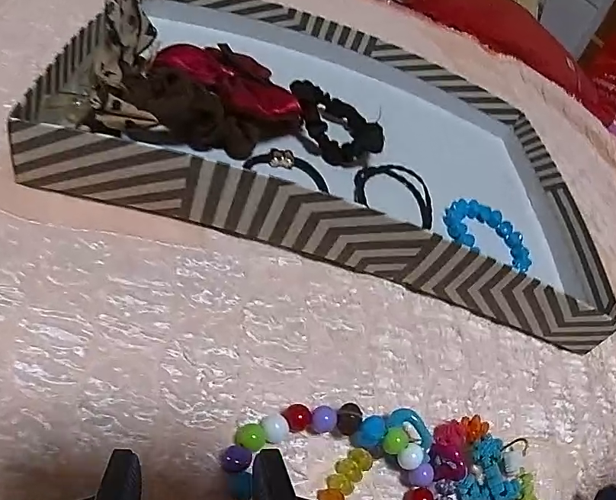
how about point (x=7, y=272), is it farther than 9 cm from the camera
Yes.

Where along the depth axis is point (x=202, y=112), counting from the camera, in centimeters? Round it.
Roughly 21 cm.

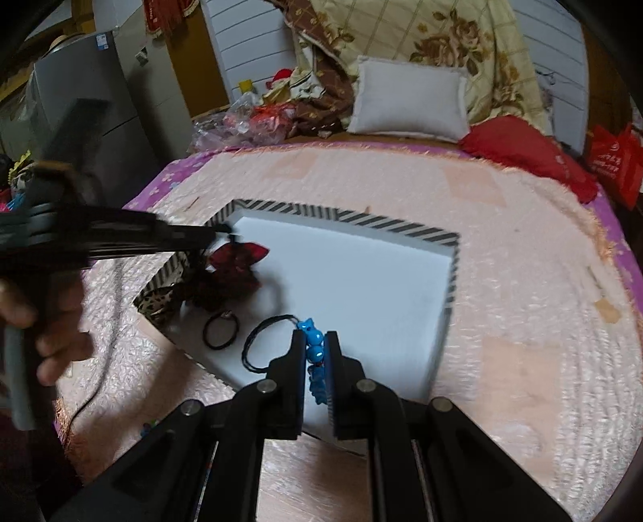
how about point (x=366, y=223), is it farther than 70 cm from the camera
No.

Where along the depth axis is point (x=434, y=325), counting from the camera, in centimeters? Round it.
Roughly 20 cm.

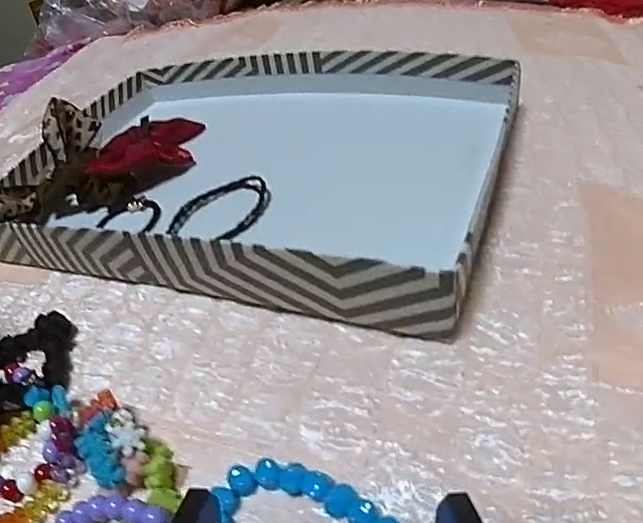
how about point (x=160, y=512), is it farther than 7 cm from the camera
Yes.

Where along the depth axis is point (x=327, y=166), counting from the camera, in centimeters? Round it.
Roughly 31 cm.

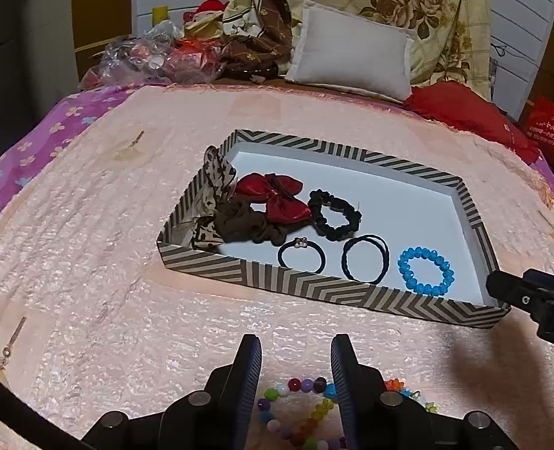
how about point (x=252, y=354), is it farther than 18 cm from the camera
No.

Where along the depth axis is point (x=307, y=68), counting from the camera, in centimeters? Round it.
Roughly 84 cm.

